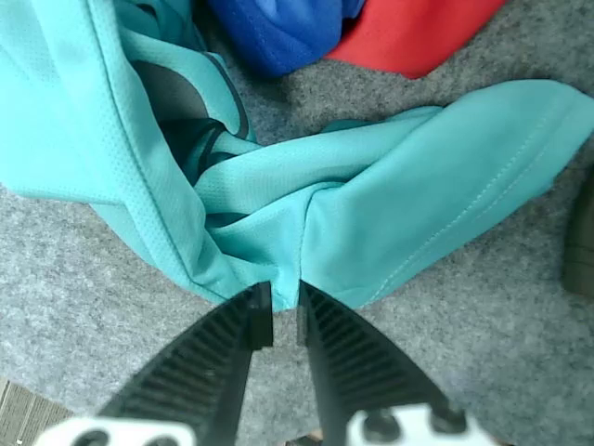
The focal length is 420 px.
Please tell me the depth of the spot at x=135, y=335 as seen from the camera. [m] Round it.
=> 0.21 m
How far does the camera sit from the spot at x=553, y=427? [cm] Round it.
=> 19 cm
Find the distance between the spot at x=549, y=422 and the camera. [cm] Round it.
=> 19 cm
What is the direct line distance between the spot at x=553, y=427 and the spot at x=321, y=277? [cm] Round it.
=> 14 cm
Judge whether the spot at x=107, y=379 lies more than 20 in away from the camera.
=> no
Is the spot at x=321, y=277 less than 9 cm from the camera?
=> no
